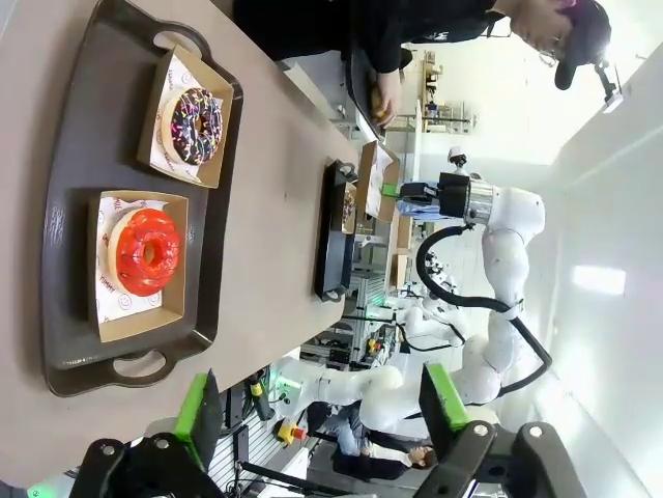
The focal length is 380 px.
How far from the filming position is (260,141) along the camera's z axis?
0.637m

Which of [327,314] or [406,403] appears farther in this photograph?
[327,314]

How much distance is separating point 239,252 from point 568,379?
3584 millimetres

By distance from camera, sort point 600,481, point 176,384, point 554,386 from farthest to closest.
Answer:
1. point 554,386
2. point 600,481
3. point 176,384

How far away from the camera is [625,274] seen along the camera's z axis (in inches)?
89.02

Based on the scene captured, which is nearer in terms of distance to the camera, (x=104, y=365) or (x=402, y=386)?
(x=104, y=365)

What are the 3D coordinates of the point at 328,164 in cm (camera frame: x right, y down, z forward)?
(-0.5, -24.0, 99.0)

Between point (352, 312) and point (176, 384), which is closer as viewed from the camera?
point (176, 384)

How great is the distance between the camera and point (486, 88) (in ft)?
14.537

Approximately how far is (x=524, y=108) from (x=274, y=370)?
4742 mm

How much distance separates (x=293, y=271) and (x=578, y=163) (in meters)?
3.841

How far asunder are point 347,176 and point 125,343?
0.840 m

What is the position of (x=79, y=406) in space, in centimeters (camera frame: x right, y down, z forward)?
(-26.7, 16.1, 31.1)

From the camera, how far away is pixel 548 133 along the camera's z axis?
4128 millimetres

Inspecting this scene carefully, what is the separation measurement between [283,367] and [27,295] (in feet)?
3.297

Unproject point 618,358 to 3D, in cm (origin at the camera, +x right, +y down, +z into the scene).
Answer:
(216.5, 78.5, 214.8)

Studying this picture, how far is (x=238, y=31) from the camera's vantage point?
51.3 cm

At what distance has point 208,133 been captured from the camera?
42.6 cm

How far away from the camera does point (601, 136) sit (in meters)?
2.788

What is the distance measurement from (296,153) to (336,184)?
24.4 cm

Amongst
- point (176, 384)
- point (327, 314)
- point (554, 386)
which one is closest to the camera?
point (176, 384)

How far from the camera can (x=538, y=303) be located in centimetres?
418.2

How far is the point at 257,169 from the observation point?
637mm
